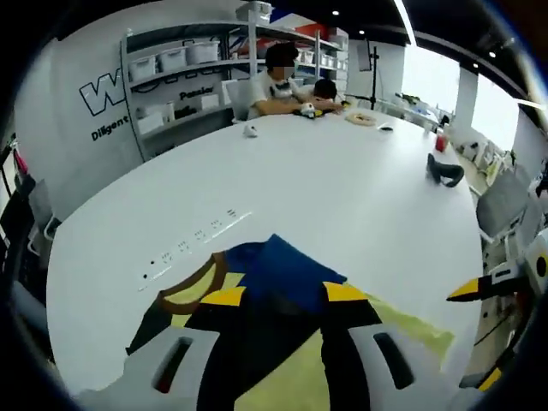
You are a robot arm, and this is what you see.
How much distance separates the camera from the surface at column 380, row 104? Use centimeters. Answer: 239.8
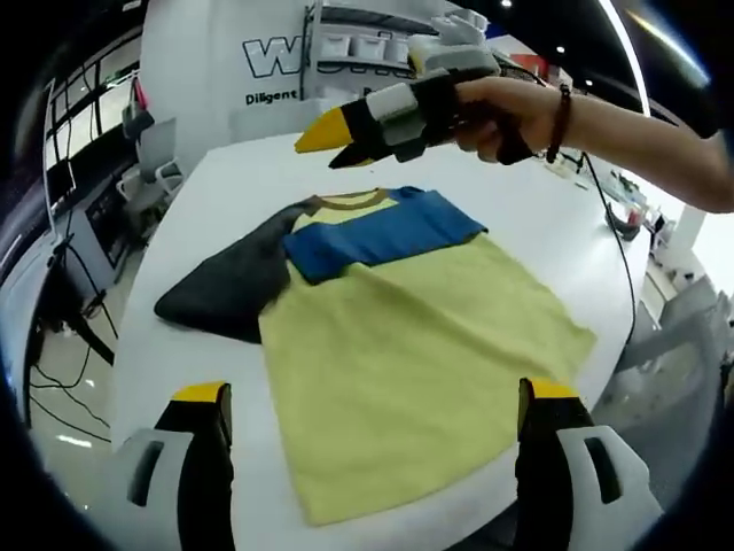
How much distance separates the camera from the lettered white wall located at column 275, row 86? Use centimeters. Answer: 177.3
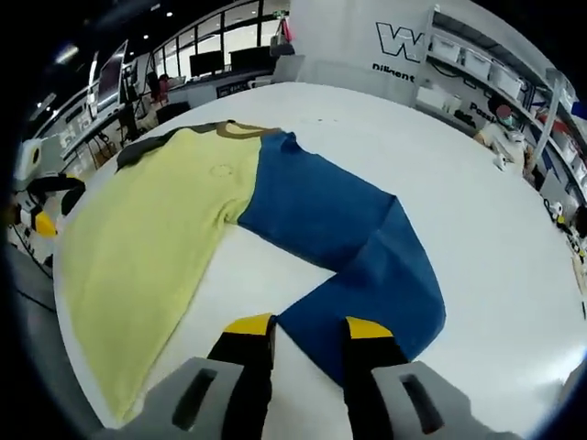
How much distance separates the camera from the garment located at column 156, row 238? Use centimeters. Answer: 15.1
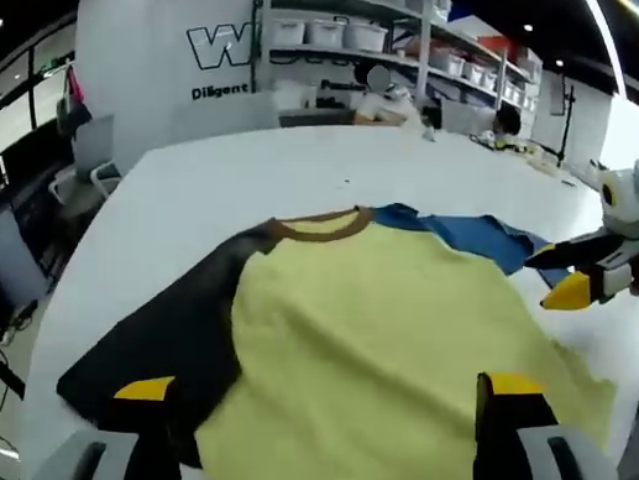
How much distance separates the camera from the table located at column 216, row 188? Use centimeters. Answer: 43.9
